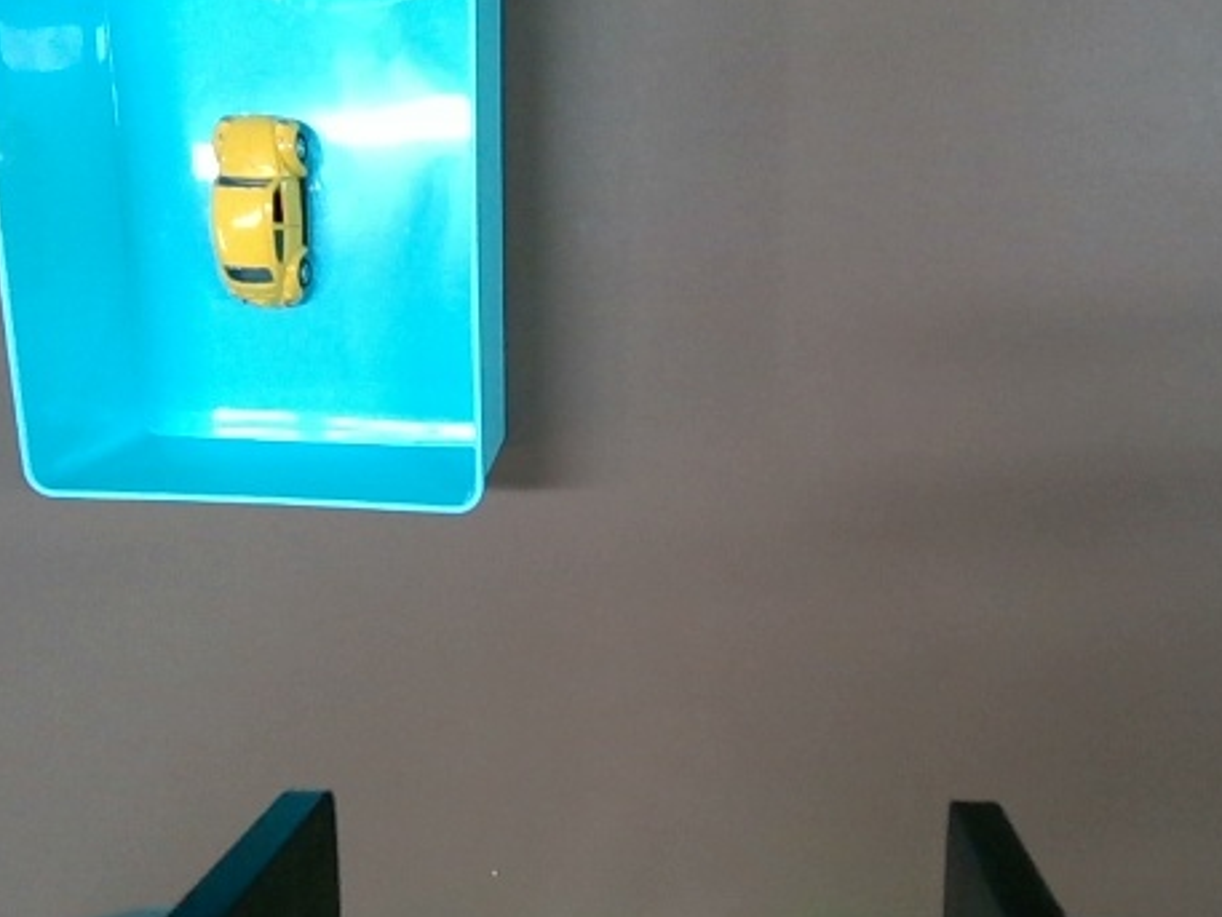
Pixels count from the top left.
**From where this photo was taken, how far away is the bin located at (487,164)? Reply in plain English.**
Measured from the camera, the bin located at (487,164) is 53.8 cm away.

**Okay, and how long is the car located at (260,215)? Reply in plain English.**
The overall length of the car located at (260,215) works out to 10.3 cm.

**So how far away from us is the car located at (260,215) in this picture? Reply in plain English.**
The car located at (260,215) appears at a camera distance of 56.3 cm.

